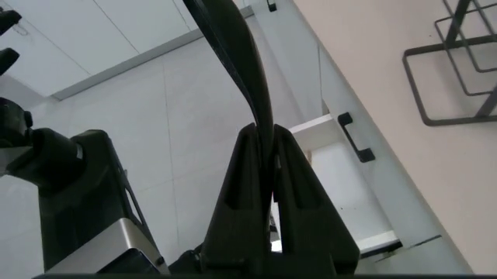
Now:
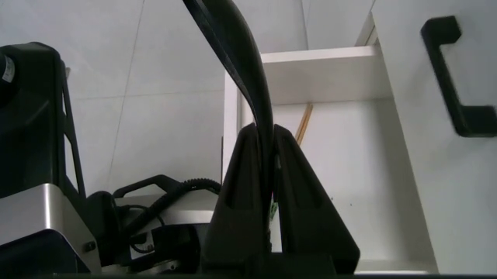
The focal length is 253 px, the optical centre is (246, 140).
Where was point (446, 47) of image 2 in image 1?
[347, 126]
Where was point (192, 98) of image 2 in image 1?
[224, 165]
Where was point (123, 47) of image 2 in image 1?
[161, 142]
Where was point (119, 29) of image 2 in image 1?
[154, 129]
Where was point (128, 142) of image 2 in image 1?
[186, 213]
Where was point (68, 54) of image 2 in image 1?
[122, 159]
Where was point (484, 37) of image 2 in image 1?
[357, 122]
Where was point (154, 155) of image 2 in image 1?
[209, 217]
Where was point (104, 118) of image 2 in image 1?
[162, 199]
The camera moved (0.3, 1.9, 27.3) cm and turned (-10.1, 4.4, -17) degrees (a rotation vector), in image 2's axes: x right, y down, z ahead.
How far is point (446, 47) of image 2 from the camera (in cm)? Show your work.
Same point in image 1: (347, 126)
Lens distortion: small
Without the rotation = (347, 126) rotated by (10.1, -4.4, 17) degrees = (333, 109)
Disparity in x = 333 − 446 = -113 px
Pixels from centre = 333 − 246 = 87 px
Depth = (focal length × move right − pixels from centre × move ahead) / disparity = (253 × 0.3 − 87 × 27.3) / (-113) = (75.9 − 2375.1) / (-113) = -2299.2 / (-113) = 20.3 cm
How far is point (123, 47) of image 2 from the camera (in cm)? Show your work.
Same point in image 1: (161, 142)
Lens distortion: small
Without the rotation = (161, 142) rotated by (10.1, -4.4, 17) degrees = (147, 68)
Disparity in x = 147 − 123 = 24 px
Pixels from centre = 147 − 246 = -99 px
Depth = (focal length × move right − pixels from centre × move ahead) / disparity = (253 × 0.3 − (-99) × 27.3) / 24 = (75.9 − (-2702.7)) / 24 = 2778.6 / 24 = 115.8 cm
